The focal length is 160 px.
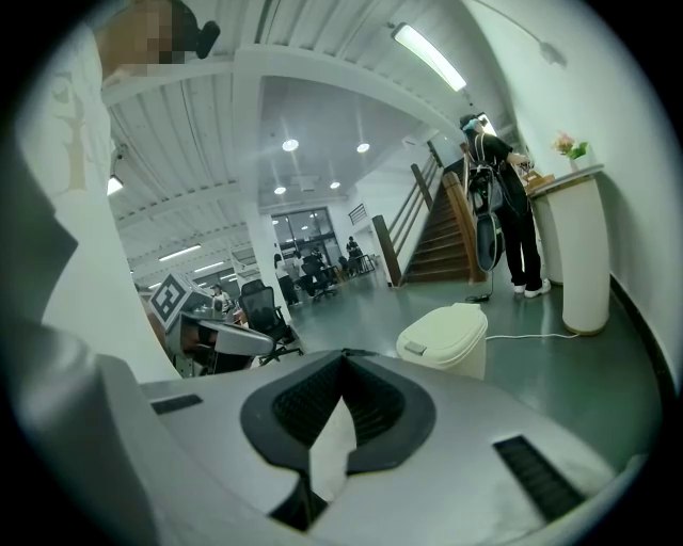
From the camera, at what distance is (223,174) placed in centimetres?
204.6

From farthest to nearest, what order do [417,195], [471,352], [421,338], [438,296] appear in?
[417,195]
[438,296]
[421,338]
[471,352]

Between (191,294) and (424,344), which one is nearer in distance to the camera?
(191,294)

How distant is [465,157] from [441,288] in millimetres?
2777

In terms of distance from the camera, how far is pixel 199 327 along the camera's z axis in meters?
0.16

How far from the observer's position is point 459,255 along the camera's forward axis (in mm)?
2149

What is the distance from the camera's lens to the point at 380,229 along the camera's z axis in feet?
9.32

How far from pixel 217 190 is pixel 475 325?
11.618 feet

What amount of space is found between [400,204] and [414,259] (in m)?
1.31

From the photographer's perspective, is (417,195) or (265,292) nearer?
(265,292)

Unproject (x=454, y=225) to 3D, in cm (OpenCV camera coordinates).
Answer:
(222.9, -88.0, 273.7)

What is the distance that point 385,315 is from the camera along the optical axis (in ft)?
6.13

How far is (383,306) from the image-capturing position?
2.17 meters

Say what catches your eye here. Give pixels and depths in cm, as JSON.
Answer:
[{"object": "bin", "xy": [447, 338], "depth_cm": 37.6}]

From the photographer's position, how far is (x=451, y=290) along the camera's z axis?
5.753ft

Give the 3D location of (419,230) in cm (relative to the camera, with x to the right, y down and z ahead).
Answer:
(181.1, -90.1, 342.3)

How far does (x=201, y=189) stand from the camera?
2.07 m

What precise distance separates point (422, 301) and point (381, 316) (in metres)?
0.53
